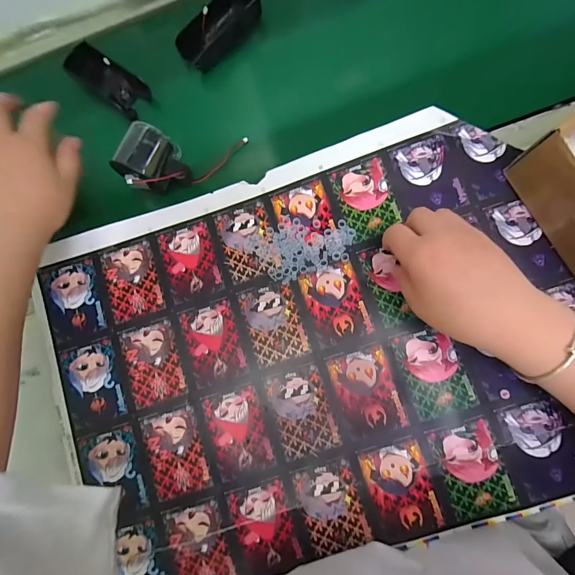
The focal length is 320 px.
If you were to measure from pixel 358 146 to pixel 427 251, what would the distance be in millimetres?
160

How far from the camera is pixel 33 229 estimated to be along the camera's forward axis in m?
0.276

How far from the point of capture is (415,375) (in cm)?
30.6

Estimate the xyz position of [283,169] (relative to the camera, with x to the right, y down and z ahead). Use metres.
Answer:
(-0.004, -0.128, 0.346)

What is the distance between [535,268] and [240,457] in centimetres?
34.3

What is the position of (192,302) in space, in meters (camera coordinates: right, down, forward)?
(-0.101, 0.016, 0.340)

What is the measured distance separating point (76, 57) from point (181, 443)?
46.2cm

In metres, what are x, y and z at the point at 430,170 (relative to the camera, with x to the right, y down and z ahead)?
(0.148, -0.121, 0.330)

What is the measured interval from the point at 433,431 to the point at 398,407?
3.6cm

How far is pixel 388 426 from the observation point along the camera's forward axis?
11.99 inches

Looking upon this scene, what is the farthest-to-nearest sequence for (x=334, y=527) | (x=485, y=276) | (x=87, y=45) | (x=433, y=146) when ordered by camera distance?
1. (x=87, y=45)
2. (x=433, y=146)
3. (x=334, y=527)
4. (x=485, y=276)

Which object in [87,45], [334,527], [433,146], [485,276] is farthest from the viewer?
[87,45]

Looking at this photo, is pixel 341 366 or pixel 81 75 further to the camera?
pixel 81 75

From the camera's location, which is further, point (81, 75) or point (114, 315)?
point (81, 75)

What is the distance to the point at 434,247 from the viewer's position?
0.238 meters

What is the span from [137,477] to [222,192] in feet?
1.011

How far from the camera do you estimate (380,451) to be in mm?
301

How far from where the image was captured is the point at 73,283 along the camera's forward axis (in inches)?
13.79

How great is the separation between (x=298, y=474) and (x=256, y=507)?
5.0 cm

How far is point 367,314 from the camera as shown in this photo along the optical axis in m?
0.320

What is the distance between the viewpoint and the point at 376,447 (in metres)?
0.303

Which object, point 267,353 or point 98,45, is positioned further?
point 98,45

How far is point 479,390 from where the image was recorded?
11.73 inches
